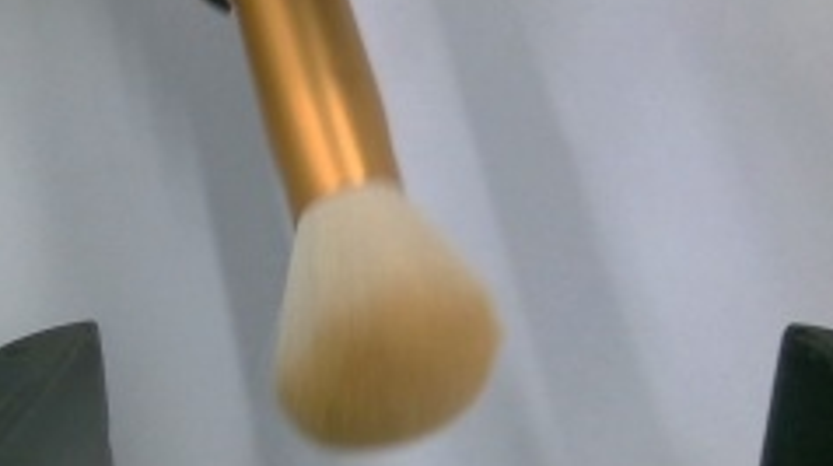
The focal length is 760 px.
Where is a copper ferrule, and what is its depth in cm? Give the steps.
Location: (302, 40)
Edges: (253, 72), (357, 41)
Apparent span = √((357 − 253)² + (72 − 41)²) = 109 px
True span ≈ 1.6 cm
Distance = focal length × true span / apparent span = 760 × 1.6 / 109 = 11.2 cm
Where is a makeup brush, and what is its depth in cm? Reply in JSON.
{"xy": [390, 331], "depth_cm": 9.4}
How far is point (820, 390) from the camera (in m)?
0.086
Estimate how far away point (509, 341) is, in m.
0.179
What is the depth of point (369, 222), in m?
0.100
